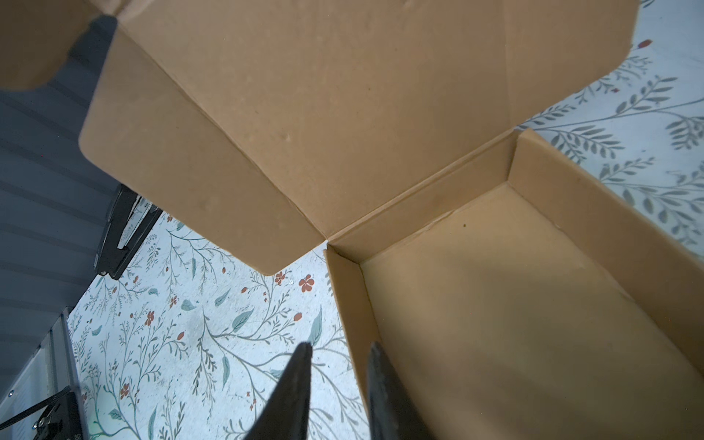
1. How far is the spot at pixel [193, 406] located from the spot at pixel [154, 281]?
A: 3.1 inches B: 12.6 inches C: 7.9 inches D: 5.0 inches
C
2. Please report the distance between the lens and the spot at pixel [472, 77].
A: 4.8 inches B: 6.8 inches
A
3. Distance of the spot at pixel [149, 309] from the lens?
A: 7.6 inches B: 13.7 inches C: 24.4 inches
B
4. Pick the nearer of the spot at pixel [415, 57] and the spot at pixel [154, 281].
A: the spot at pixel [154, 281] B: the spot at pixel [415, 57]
B
